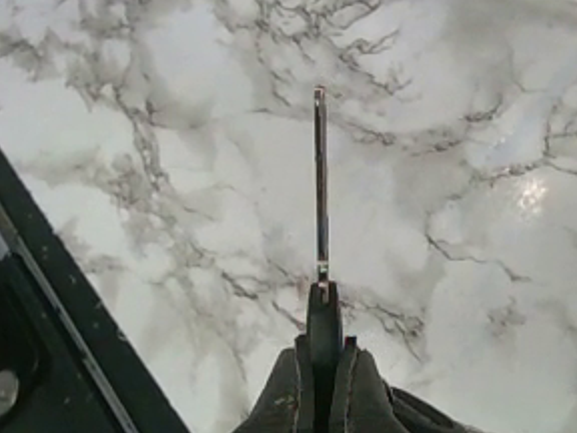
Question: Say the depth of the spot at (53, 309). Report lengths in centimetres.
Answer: Looks like 49.8 centimetres.

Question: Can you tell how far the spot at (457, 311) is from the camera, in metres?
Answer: Roughly 0.316 metres.

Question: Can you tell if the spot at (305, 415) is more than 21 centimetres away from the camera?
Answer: No

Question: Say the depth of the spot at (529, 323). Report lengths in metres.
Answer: 0.294 metres or so.

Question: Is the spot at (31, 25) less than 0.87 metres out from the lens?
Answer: Yes

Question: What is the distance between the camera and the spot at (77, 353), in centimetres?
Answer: About 46.6 centimetres.

